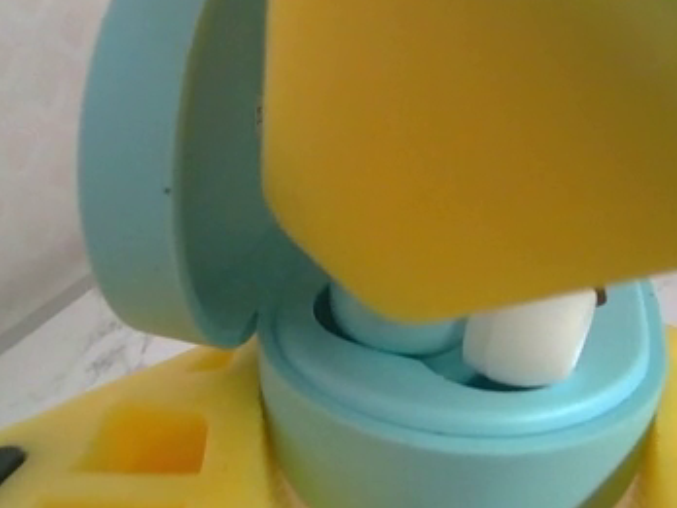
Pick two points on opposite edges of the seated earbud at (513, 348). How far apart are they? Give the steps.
Physical size ~ 1.0 cm
Opposite edges: (466, 359), (586, 333)
Size in the image = sqrt((586 - 466)**2 + (359 - 333)**2) = 123 px
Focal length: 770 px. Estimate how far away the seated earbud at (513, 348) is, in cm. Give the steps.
Depth = focal length * physical size / size in the image = 770 * 1.0 / 123 = 6.3 cm
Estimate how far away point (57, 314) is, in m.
0.572
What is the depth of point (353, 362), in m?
0.063
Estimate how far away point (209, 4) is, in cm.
6.0
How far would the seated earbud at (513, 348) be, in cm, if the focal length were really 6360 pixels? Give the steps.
Depth = focal length * physical size / size in the image = 6360 * 1.0 / 123 = 51.7 cm
